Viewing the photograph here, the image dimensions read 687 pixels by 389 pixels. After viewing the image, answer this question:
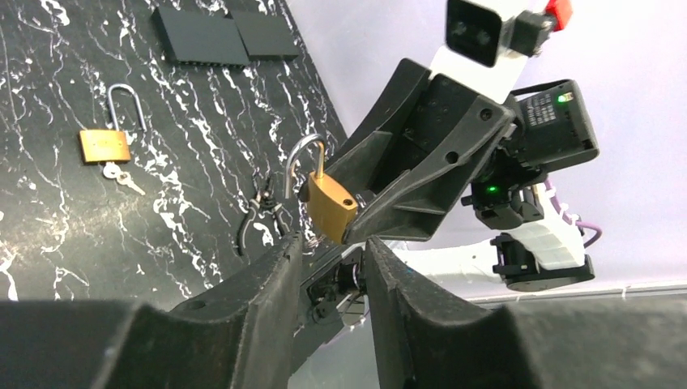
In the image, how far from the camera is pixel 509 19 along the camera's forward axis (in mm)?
202

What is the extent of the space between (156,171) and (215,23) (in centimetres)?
33.3

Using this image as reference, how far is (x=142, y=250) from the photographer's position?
498 millimetres

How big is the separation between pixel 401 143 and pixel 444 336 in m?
0.229

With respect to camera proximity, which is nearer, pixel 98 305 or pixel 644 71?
pixel 98 305

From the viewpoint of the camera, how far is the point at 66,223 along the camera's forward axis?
44.1 cm

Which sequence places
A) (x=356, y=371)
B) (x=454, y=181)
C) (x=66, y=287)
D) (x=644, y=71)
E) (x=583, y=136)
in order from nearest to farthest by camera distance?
(x=454, y=181) < (x=583, y=136) < (x=66, y=287) < (x=644, y=71) < (x=356, y=371)

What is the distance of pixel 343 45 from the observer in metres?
0.886

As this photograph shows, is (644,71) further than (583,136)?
Yes

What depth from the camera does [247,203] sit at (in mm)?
649

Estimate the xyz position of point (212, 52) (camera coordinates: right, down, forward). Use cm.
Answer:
(-23.5, -27.4, 65.6)

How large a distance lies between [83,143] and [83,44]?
163mm

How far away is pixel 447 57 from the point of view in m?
0.245

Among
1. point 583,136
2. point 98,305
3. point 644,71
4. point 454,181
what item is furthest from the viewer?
point 644,71

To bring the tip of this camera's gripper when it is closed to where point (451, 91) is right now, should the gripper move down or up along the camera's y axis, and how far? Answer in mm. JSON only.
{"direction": "up", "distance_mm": 89}

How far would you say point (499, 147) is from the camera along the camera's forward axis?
0.295m

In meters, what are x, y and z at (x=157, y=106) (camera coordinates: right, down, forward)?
(-0.295, -0.150, 0.570)

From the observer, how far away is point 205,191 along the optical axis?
59.3 cm

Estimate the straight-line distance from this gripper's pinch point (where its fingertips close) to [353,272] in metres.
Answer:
0.601

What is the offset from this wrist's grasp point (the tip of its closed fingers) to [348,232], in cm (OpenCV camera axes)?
(0.9, 0.1, 4.6)

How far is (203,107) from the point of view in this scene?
0.636m

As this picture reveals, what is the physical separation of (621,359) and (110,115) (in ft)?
2.026

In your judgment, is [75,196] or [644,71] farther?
[644,71]

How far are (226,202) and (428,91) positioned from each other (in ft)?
1.516

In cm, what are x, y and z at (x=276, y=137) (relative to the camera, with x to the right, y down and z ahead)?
(-12.9, -12.9, 74.7)

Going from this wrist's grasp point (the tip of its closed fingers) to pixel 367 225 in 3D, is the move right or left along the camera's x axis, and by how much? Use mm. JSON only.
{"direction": "right", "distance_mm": 20}

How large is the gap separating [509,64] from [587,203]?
623 millimetres
